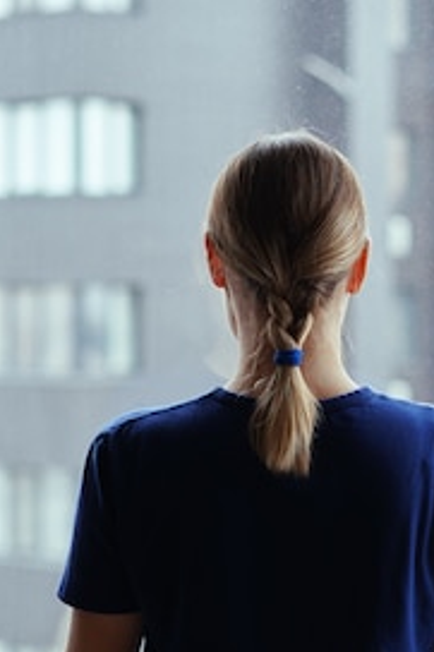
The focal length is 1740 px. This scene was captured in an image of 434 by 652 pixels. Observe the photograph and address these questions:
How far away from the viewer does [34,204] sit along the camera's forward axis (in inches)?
85.8

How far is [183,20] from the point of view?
218 centimetres

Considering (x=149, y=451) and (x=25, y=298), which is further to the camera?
(x=25, y=298)

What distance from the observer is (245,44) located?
2.18 meters

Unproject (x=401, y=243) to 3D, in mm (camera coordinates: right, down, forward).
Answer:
(231, -104, 2177)

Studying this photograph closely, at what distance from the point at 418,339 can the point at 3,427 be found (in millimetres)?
531

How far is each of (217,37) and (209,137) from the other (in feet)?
0.41

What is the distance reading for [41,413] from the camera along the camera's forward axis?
2.19 metres

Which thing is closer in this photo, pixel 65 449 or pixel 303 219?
pixel 303 219

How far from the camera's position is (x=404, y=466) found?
1613 millimetres

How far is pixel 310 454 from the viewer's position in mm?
1590

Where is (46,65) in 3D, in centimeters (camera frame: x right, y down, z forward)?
(-21, -32, 218)

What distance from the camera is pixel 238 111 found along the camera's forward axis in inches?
85.9

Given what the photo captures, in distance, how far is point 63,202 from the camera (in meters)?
2.18

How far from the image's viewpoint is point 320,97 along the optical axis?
218cm

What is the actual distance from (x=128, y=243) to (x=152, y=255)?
33mm

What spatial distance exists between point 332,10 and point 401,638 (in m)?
0.89

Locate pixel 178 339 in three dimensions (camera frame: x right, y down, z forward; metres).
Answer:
(-0.05, 0.02, 2.18)

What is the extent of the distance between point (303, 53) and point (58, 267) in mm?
405

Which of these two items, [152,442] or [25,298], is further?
[25,298]

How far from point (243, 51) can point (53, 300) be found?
1.28ft
